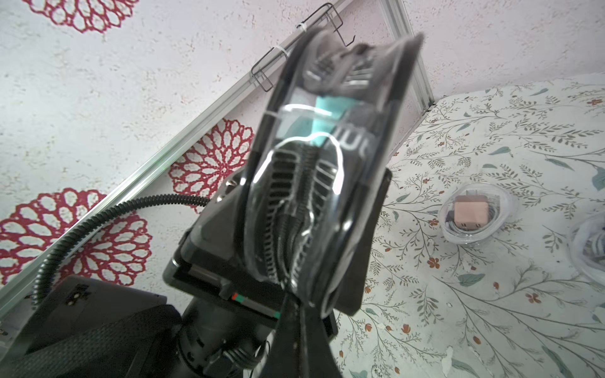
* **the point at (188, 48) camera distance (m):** 0.397
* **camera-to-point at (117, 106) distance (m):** 0.366
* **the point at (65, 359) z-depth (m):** 0.100
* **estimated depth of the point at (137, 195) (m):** 0.383
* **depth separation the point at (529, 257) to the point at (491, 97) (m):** 0.235
